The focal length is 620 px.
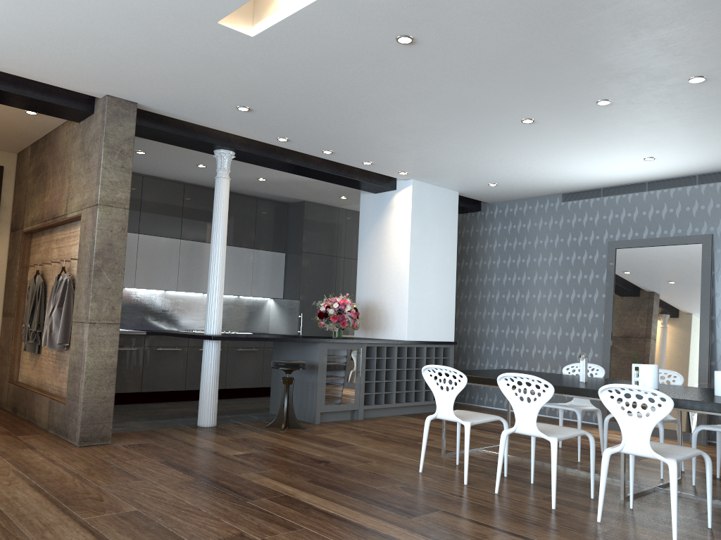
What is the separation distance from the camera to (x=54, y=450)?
16.4ft

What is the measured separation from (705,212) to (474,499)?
191 inches

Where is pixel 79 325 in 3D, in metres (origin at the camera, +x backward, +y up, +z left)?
(-5.37, -0.48, 2.41)

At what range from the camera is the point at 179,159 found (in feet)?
24.7

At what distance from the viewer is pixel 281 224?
985 cm

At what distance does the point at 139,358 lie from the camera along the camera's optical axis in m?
7.82

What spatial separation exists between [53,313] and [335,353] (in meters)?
2.93

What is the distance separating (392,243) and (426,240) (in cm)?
44

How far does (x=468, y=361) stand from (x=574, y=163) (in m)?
3.58

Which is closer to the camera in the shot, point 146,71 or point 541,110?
point 146,71

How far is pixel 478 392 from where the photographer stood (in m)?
9.14

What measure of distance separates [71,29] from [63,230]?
2659mm

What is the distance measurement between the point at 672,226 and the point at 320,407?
459cm

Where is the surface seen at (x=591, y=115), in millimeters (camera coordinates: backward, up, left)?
(-5397, 1336, -1993)

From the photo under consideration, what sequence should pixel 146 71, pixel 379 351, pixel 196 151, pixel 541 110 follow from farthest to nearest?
pixel 379 351
pixel 196 151
pixel 541 110
pixel 146 71

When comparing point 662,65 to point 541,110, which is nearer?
point 662,65

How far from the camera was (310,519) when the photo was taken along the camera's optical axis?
11.6ft

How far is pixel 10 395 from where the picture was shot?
682 centimetres

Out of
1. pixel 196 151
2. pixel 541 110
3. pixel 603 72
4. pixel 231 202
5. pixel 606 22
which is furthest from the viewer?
pixel 231 202

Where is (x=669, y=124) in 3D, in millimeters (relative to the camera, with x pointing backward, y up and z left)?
(-5540, 1290, -2746)

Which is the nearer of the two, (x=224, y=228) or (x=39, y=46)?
(x=39, y=46)

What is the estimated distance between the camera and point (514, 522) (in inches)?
143

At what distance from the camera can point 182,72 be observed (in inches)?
190
